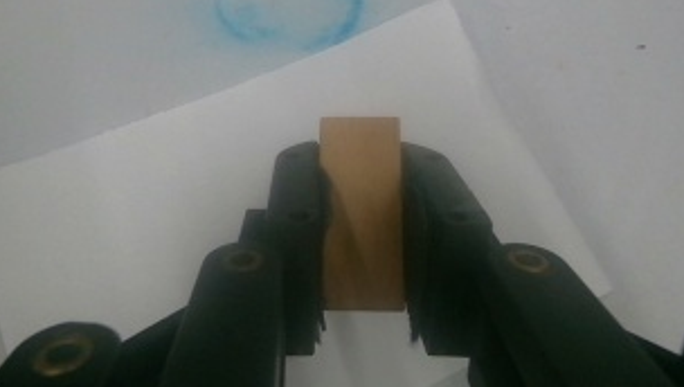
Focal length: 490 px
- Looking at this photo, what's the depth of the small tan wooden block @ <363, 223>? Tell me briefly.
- The small tan wooden block @ <363, 223> sits about 0.097 m away.
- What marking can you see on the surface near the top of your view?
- A smudgy blue curved line
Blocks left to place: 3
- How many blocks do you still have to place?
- I still have 3 blocks to place.
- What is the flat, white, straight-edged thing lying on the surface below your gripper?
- It looks like a sheet of white paper.
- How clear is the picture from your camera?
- The picture is rather dim, hazy and a little soft.
